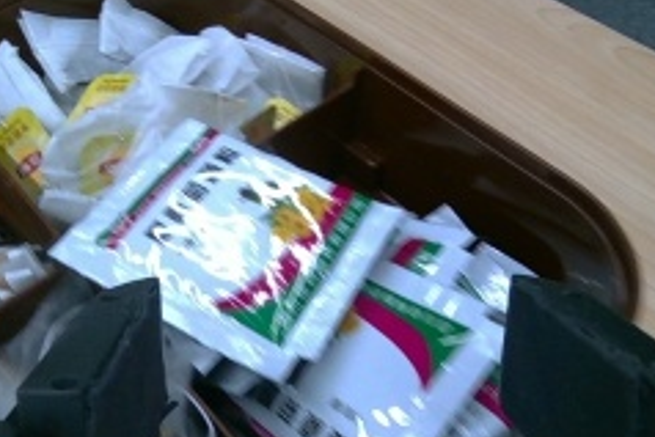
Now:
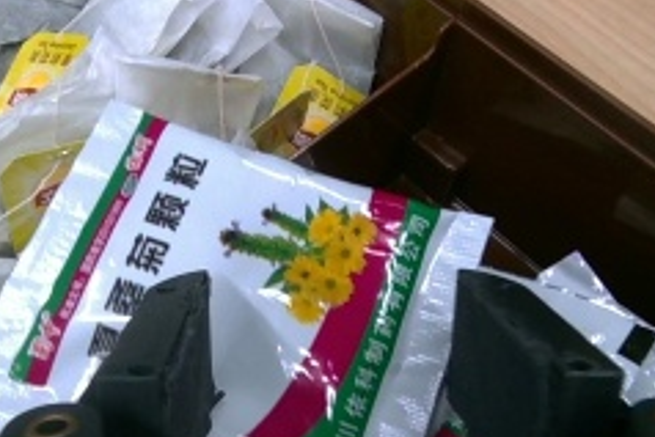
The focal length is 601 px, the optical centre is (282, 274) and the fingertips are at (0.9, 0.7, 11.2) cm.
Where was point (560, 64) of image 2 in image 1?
[443, 99]
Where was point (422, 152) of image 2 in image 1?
[354, 156]
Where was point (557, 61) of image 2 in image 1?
[441, 97]
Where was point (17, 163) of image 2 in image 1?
[94, 141]
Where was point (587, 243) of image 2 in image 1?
[455, 201]
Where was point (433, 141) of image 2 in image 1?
[361, 148]
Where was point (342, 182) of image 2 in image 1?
[311, 173]
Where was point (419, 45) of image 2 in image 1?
[344, 81]
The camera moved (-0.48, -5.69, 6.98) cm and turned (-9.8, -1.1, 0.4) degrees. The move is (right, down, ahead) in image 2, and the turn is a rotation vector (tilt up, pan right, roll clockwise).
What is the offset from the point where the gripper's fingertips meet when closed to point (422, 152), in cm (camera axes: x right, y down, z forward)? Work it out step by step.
Match in image 1: (354, 156)
Lens distortion: small
Corrected for the turn = (354, 156) rotated by (9.8, 1.1, -0.4) degrees = (368, 43)
Shift in y = 43 - 152 = -109 px
Pixels from centre = 43 - 274 = -231 px
Depth = (focal length × move down - pixels from centre × move ahead) / shift = (601 × (-5.69) - (-231) × 6.98) / (-109) = (-3419.69 - (-1612.38)) / (-109) = -1807.31 / (-109) = 16.6 cm
Right of the camera = (x - centre x) × depth / focal length = (422 - 282) × 16.6 / 601 = 3.9 cm
Down from the camera = (y - centre y) × depth / focal length = (152 - 274) × 16.6 / 601 = -3.4 cm
From the fingertips = (right, down, depth) - fingertips = (3.9, -3.4, 16.6) - (0.9, 0.7, 11.2) = (3.0, -4.1, 5.4) cm
Between the fingers? no
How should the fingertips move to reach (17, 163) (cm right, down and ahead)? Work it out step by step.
Match in image 1: (94, 141)
Lens distortion: small
Corrected for the turn = (94, 141) rotated by (9.8, 1.1, -0.4) degrees = (95, 30)
Shift in y = 30 - 163 = -133 px
Pixels from centre = 30 - 274 = -244 px
Depth = (focal length × move down - pixels from centre × move ahead) / shift = (601 × (-5.69) - (-244) × 6.98) / (-133) = (-3419.69 - (-1703.12)) / (-133) = -1716.57 / (-133) = 12.9 cm
Right of the camera = (x - centre x) × depth / focal length = (17 - 282) × 12.9 / 601 = -5.7 cm
Down from the camera = (y - centre y) × depth / focal length = (163 - 274) × 12.9 / 601 = -2.4 cm
From the fingertips = (right, down, depth) - fingertips = (-5.7, -2.4, 12.9) - (0.9, 0.7, 11.2) = (-6.6, -3.1, 1.7) cm
Between the fingers? no
